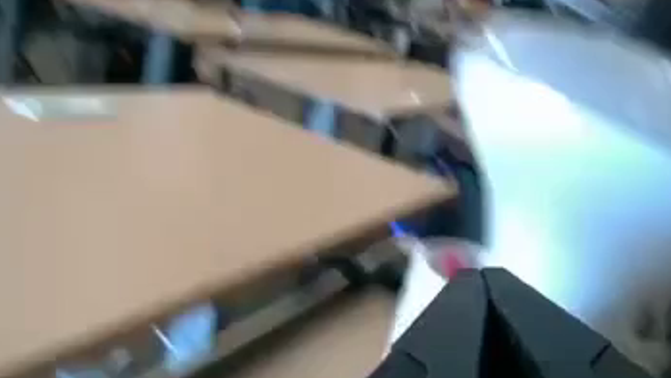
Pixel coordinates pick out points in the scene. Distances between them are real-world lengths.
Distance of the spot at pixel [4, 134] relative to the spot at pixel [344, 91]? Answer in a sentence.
It comes to 1.472 m.
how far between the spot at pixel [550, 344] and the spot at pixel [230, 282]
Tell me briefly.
roughly 0.682 m
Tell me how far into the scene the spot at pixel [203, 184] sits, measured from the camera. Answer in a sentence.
The camera is 1.018 m from the spot at pixel [203, 184].
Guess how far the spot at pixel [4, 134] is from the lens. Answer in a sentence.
It's about 1.044 m away.
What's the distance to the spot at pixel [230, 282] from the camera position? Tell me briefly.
Estimated at 0.733 m.
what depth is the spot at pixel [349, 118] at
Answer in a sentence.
I'd estimate 2.288 m.
